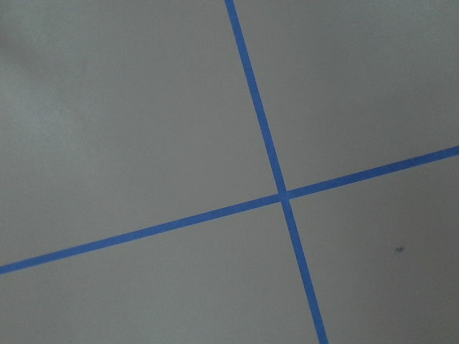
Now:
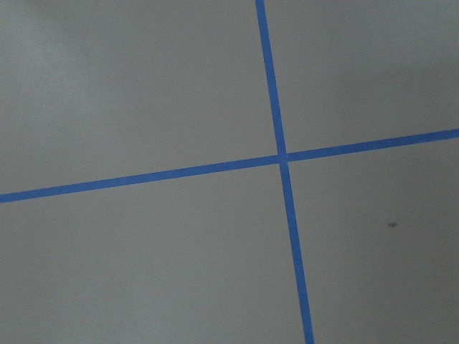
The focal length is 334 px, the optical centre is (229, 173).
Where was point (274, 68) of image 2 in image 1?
[264, 109]
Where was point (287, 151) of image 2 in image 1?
[287, 189]
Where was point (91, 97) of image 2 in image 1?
[90, 158]
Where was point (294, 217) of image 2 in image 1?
[302, 253]
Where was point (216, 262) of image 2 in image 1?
[231, 306]
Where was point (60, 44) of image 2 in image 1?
[54, 109]
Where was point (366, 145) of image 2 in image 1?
[364, 174]
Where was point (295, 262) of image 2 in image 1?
[308, 297]
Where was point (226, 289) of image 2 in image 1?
[244, 331]
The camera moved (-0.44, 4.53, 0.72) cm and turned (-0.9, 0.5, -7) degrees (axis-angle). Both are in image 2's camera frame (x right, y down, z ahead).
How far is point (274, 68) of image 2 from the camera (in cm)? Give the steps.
In image 1: (264, 109)
Lens distortion: small
Corrected for the turn = (264, 109) rotated by (0.9, -0.5, 7) degrees = (269, 108)
Parallax in y = 108 - 68 = 40 px
Pixels from centre = 108 - 173 = -65 px
Depth = (focal length * move down - pixels from centre * move ahead) / parallax = (334 * 4.53 - (-65) * 0.72) / 40 = (1513.02 - (-46.8)) / 40 = 1559.82 / 40 = 39.0 cm
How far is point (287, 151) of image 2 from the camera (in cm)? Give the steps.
In image 1: (287, 189)
Lens distortion: small
Corrected for the turn = (287, 189) rotated by (0.9, -0.5, 7) degrees = (282, 190)
Parallax in y = 190 - 151 = 39 px
Pixels from centre = 190 - 173 = 17 px
Depth = (focal length * move down - pixels from centre * move ahead) / parallax = (334 * 4.53 - 17 * 0.72) / 39 = (1513.02 - 12.24) / 39 = 1500.78 / 39 = 38.5 cm
